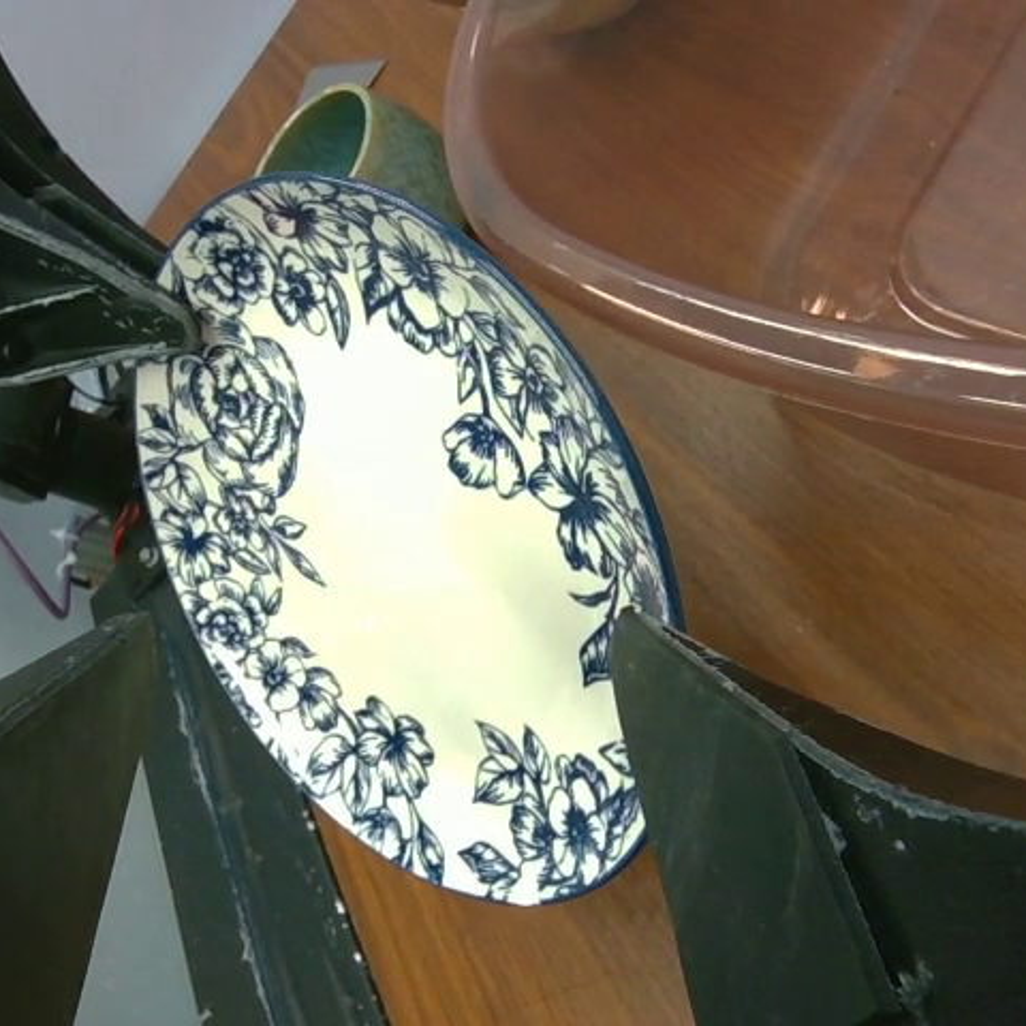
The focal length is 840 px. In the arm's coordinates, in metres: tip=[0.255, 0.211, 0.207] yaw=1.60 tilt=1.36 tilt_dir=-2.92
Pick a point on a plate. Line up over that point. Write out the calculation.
Plate: at (407, 524)
Going straight down, the gripper lands at: (772, 749)
Offset right in the picture ≈ -0.047 m
Offset up in the picture ≈ 0.053 m
Picture right, in the arm's axes = (cos(yaw), sin(yaw)) = (cos(1.60), sin(1.60)) = (-0.029, 1.000)
Picture up, in the arm's axes = (-sin(yaw), cos(yaw)) = (-1.000, -0.029)
Move = offset right × picture right + offset up × picture up = -0.047 × (-0.029, 1.000) + 0.053 × (-1.000, -0.029) = (-0.052, -0.049) m
New position = tip + move = (0.255, 0.211) + (-0.052, -0.049) = (0.203, 0.162) m
Distance to move = √((-0.052)² + (-0.049)²) = 0.071 m
Lined up to begin with (within 0.02 m)? 0.071 ≥ 0.02, so no
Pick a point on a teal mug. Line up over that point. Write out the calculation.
Teal mug: at (313, 144)
Going straight down, the gripper lands at: (772, 749)
Offset right in the picture ≈ -0.157 m
Offset up in the picture ≈ 0.326 m
Picture right, in the arm's axes = (cos(yaw), sin(yaw)) = (cos(1.60), sin(1.60)) = (-0.029, 1.000)
Picture up, in the arm's axes = (-sin(yaw), cos(yaw)) = (-1.000, -0.029)
Move = offset right × picture right + offset up × picture up = -0.157 × (-0.029, 1.000) + 0.326 × (-1.000, -0.029) = (-0.321, -0.166) m
New position = tip + move = (0.255, 0.211) + (-0.321, -0.166) = (-0.066, 0.045) m
Distance to move = √((-0.321)² + (-0.166)²) = 0.361 m
Lined up to begin with (within 0.02 m)? 0.361 ≥ 0.02, so no
